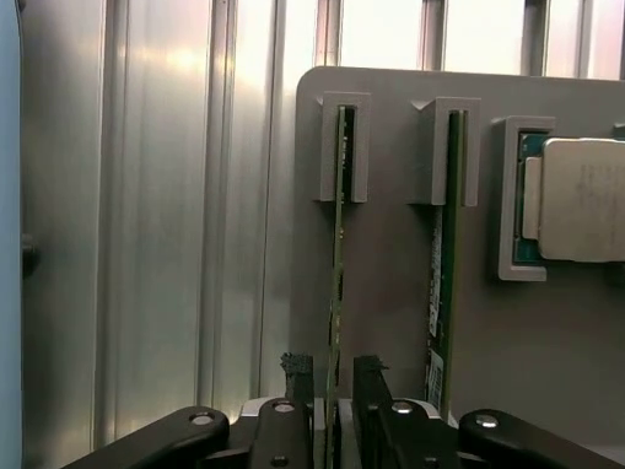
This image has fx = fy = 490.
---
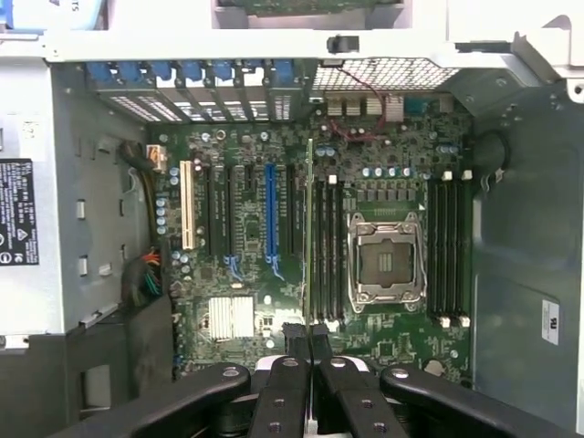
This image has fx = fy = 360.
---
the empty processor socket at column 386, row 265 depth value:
366 millimeters
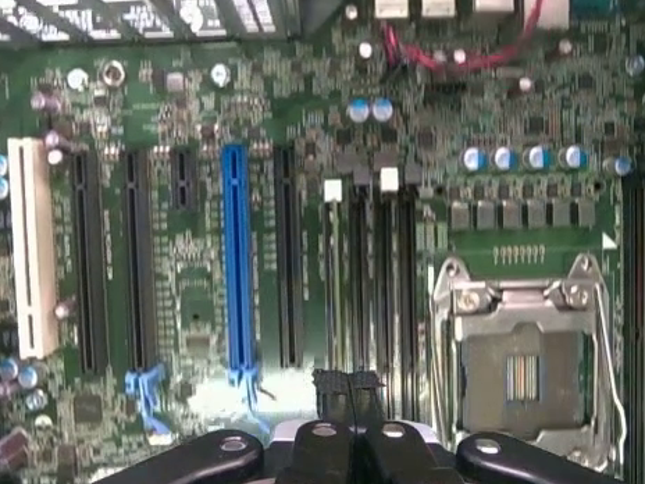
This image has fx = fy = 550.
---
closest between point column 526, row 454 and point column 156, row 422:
Point column 526, row 454
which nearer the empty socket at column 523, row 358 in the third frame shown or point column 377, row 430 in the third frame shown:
Point column 377, row 430 in the third frame shown
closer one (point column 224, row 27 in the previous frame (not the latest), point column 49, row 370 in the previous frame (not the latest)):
Point column 49, row 370 in the previous frame (not the latest)
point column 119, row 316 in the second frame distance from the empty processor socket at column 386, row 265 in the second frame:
247 millimeters
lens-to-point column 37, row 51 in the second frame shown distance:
205 millimeters
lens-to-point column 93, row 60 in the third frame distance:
221 millimeters
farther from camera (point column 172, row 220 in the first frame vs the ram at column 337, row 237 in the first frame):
Point column 172, row 220 in the first frame
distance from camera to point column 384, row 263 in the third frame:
227 millimeters
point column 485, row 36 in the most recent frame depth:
221 millimeters
